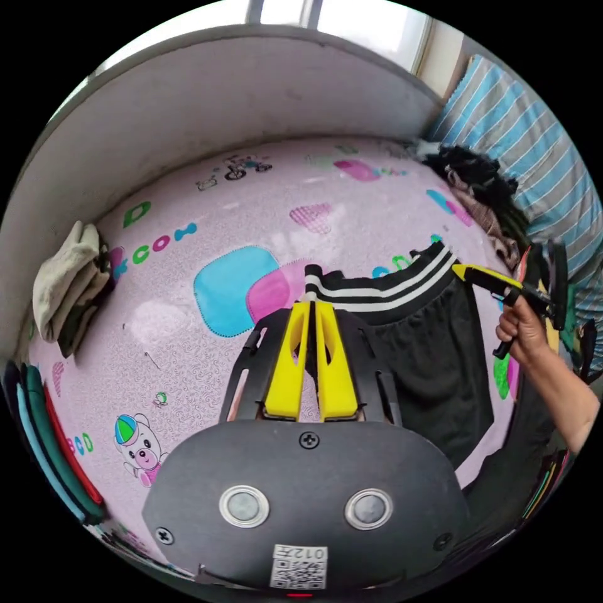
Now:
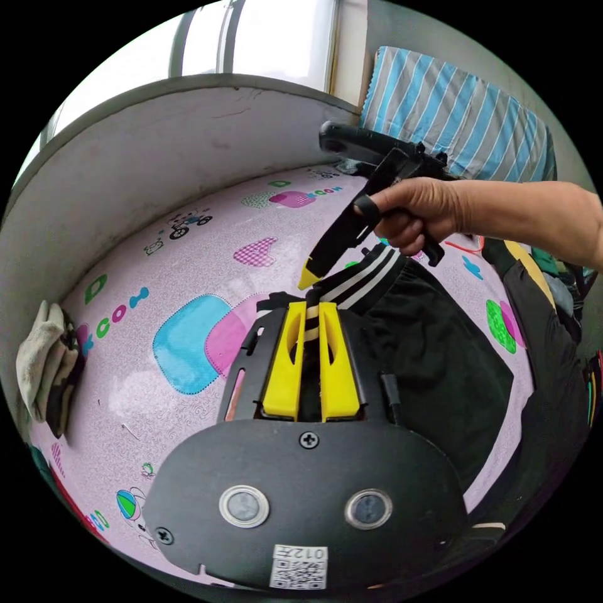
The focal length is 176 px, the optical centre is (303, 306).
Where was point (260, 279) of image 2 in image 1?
[312, 245]
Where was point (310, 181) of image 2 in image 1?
[378, 156]
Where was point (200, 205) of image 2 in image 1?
[261, 151]
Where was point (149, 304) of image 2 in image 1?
[195, 241]
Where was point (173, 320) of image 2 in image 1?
[218, 262]
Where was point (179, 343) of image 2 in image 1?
[221, 287]
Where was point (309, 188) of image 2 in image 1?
[376, 163]
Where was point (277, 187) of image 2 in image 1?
[343, 152]
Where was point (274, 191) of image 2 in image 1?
[340, 156]
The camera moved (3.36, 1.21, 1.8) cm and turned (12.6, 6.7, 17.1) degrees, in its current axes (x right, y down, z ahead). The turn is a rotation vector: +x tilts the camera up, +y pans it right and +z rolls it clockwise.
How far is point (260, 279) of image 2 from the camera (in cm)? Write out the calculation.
Same point in image 1: (312, 245)
Lens distortion: small
Without the rotation = (312, 245) rotated by (-12.6, -6.7, -17.1) degrees = (280, 288)
Parallax in x = 280 − 260 = 20 px
Pixels from centre = 280 − 303 = -23 px
Depth = (focal length × move right − pixels from centre × move ahead) ÷ parallax = (176 × 3.36 − (-23) × 1.8) ÷ 20 = (591.36 − (-41.4)) ÷ 20 = 632.76 ÷ 20 = 31.6 cm
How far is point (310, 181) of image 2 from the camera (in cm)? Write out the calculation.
Same point in image 1: (378, 156)
Lens distortion: too large to triangulate
Estimated depth ≈ 69.2 cm
